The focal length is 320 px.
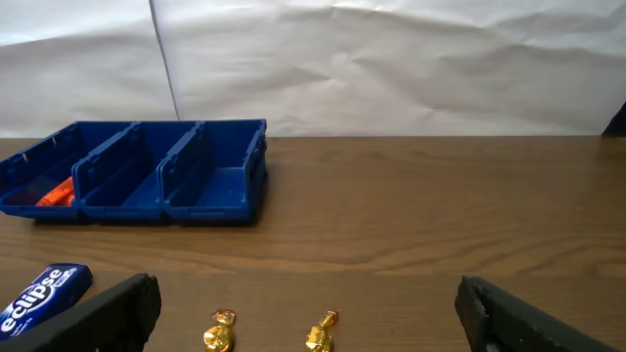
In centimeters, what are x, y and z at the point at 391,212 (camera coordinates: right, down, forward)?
(10.2, 4.3, 40.7)

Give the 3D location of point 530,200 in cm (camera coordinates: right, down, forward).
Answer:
(29.2, 2.9, 42.3)

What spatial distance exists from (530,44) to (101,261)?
678 millimetres

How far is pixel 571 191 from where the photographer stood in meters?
0.442

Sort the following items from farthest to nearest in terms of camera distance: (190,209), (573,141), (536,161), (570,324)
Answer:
1. (573,141)
2. (536,161)
3. (190,209)
4. (570,324)

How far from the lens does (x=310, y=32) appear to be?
49.3 cm

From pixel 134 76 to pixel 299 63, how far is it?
28.4 centimetres

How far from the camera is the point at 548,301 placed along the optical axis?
28.8 cm

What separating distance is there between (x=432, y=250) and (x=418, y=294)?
6.6 centimetres

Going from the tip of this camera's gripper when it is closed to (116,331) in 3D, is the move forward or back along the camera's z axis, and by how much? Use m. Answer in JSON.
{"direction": "back", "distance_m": 0.022}

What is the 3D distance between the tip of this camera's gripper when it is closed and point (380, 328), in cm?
20.3

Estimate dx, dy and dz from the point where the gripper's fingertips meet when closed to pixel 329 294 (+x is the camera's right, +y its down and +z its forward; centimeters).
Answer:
(1.6, 7.8, 20.0)

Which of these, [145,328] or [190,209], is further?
[190,209]

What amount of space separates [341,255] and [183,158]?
0.715 feet

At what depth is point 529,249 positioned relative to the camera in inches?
13.55

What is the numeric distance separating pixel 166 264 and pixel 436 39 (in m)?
0.502

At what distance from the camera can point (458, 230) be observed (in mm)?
375

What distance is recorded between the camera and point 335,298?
0.295 metres

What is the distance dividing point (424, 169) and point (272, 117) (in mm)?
273

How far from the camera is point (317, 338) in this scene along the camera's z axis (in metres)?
0.253

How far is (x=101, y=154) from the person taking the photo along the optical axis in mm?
375

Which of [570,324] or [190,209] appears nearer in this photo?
[570,324]

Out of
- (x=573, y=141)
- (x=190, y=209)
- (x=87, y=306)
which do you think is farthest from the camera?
(x=573, y=141)

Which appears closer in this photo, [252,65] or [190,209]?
[190,209]

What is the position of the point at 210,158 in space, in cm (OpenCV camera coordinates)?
(-14.7, -3.0, 46.9)

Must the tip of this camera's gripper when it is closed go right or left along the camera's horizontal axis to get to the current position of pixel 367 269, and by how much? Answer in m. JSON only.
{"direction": "right", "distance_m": 0.056}

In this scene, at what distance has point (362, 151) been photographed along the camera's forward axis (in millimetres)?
559
